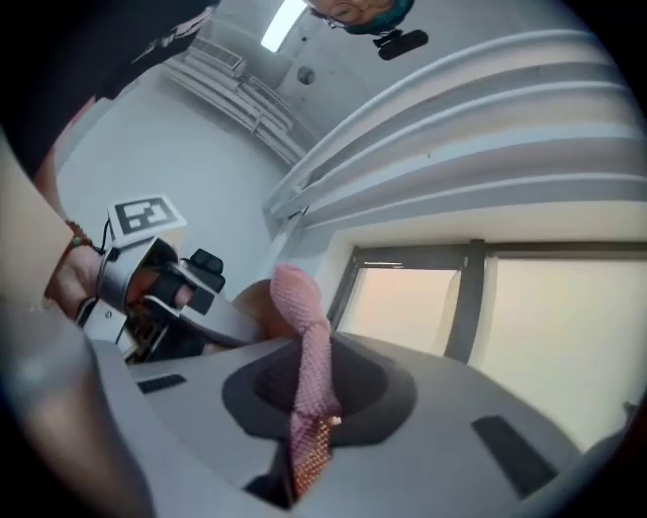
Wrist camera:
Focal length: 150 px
Work out how far the surface at (432, 150) is from the camera's viewpoint. No need to be exact. Spell it out. Fifty-one centimetres.
What depth does the camera see the surface at (378, 323) at? No need to be exact. Spell it out. Ninety-three centimetres.
how far away is the surface at (347, 227) from the camera in this shot
No need to be exact. Spell it out. One hundred thirteen centimetres.
Which of the surface at (263, 140) or the surface at (421, 194) is the shorter distance from the camera? The surface at (421, 194).
Need depth of the surface at (343, 234) from the camera. No need to be exact. Spell it out. One hundred twenty-two centimetres.
depth of the surface at (241, 279)
No need to be exact. Spell it out. One hundred seventy-one centimetres.
Not the pixel distance, the real one: how far is the surface at (343, 234) from the surface at (347, 227)? No need to be exact. Spell it out. Ten centimetres.
